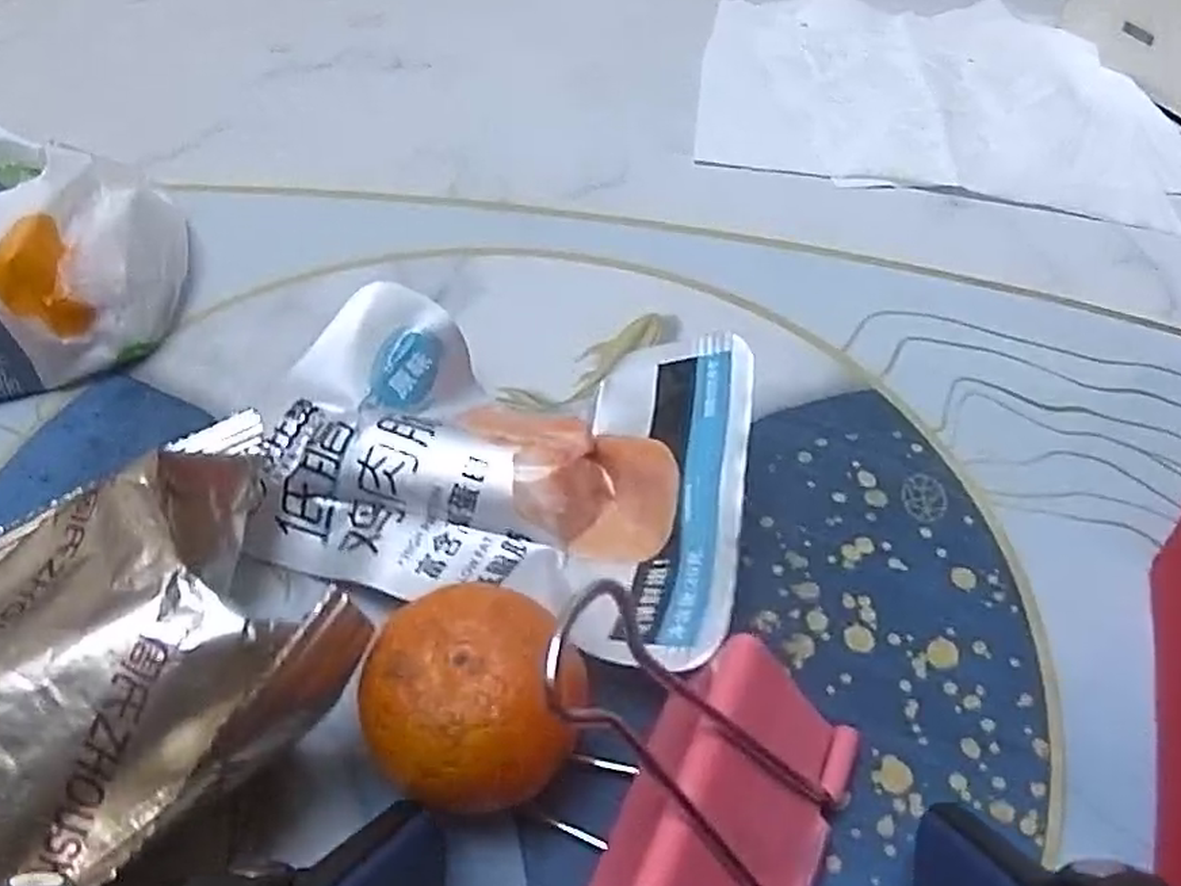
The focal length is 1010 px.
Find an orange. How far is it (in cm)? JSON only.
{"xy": [463, 726], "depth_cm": 14.7}
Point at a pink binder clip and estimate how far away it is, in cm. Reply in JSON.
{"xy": [719, 836], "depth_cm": 14.5}
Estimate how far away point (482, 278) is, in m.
0.252
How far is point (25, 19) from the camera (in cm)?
38.3
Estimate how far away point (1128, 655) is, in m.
0.196
